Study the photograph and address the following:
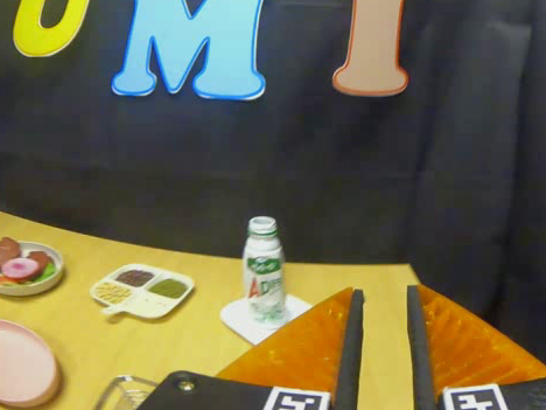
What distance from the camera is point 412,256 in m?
0.82

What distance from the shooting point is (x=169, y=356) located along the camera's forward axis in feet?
1.69

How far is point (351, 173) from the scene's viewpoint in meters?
0.78

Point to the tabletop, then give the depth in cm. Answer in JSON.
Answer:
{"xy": [181, 358], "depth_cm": 51.4}

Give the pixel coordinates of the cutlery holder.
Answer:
[123, 400]

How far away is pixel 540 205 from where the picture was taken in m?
0.59

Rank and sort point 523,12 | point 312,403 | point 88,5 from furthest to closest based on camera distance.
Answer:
point 88,5 → point 523,12 → point 312,403

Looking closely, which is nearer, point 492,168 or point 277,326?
point 277,326

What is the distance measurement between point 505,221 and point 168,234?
0.74 meters

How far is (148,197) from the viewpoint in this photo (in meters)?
0.85

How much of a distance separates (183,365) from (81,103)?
2.204 ft

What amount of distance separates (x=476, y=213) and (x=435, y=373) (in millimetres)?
736

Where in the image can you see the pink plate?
(4, 362)

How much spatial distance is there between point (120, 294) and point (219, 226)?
298mm

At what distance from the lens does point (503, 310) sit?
0.71 metres

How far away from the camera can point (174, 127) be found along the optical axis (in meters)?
0.79

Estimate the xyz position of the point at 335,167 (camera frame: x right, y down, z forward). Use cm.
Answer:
(12.7, -8.7, 77.4)

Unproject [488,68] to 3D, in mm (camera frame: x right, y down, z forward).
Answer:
(427, -313, 636)

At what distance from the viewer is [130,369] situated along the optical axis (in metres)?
0.47

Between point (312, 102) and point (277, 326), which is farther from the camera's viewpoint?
point (312, 102)
